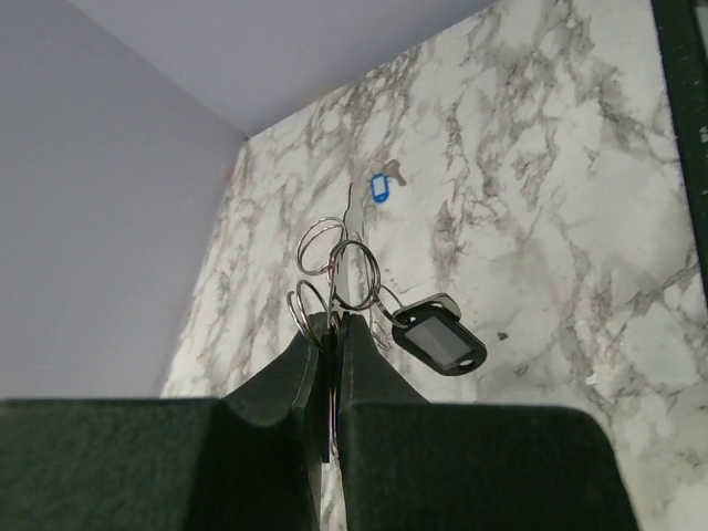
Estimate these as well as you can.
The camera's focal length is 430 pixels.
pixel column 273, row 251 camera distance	65.2 cm
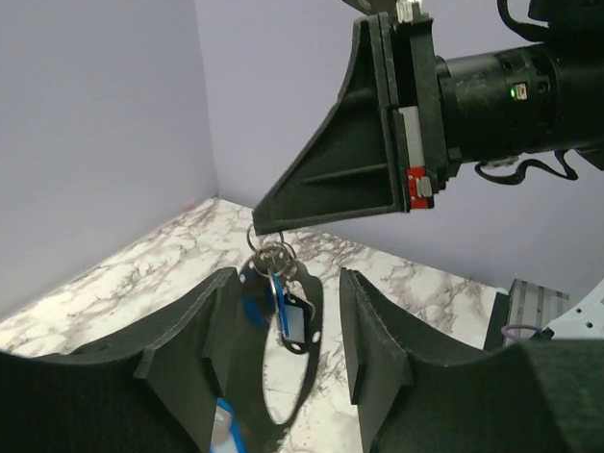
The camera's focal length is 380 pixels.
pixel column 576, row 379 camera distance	3.1 cm
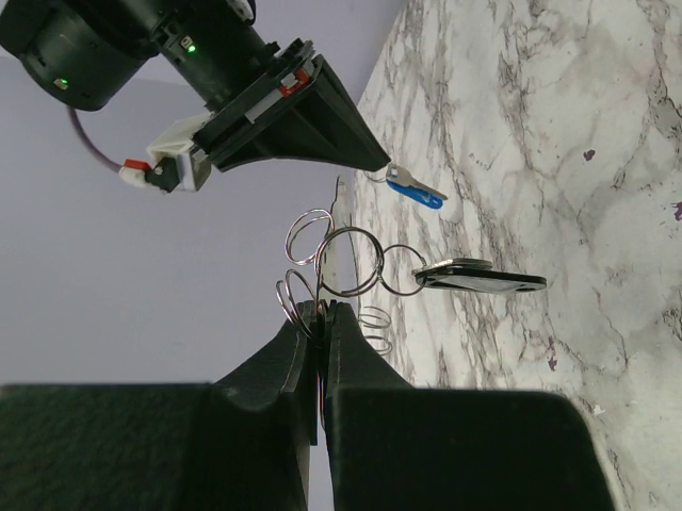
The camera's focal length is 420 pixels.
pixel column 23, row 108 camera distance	76.3 cm
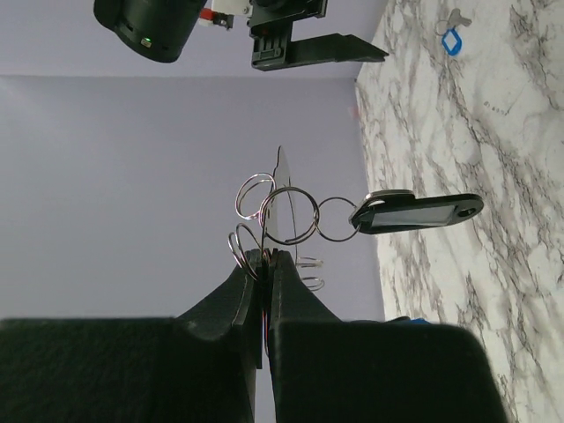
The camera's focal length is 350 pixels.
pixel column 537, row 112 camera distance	33.3 cm
